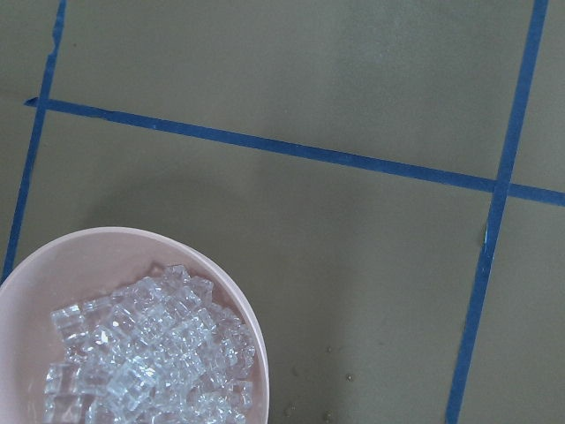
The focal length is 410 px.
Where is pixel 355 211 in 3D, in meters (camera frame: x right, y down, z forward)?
(0.058, 0.001, 0.331)

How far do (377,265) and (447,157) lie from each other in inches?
3.98

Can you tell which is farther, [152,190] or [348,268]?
[152,190]

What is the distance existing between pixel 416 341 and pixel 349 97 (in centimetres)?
20.2

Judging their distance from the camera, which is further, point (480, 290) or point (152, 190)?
point (152, 190)

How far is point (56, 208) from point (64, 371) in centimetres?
14.3

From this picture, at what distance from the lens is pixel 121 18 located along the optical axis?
1.203 feet

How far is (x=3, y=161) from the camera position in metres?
0.38

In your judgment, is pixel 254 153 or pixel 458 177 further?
pixel 254 153

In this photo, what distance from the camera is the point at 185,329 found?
0.30m

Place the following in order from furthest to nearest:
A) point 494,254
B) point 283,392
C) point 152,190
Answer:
point 152,190 → point 283,392 → point 494,254

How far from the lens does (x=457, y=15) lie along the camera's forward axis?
323mm

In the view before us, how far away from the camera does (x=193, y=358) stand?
296 mm

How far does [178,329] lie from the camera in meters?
0.30

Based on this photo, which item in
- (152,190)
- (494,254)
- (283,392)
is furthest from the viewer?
(152,190)

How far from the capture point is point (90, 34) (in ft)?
1.22

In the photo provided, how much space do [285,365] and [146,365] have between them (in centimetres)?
11.0

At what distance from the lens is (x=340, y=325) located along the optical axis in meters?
0.33

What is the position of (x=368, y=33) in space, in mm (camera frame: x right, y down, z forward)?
(69, -145, 333)

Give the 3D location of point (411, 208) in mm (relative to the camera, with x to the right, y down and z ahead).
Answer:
(102, -2, 325)

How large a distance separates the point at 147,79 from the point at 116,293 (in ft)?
0.61

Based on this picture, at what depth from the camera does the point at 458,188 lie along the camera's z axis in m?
0.32

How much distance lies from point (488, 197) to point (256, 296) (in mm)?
201
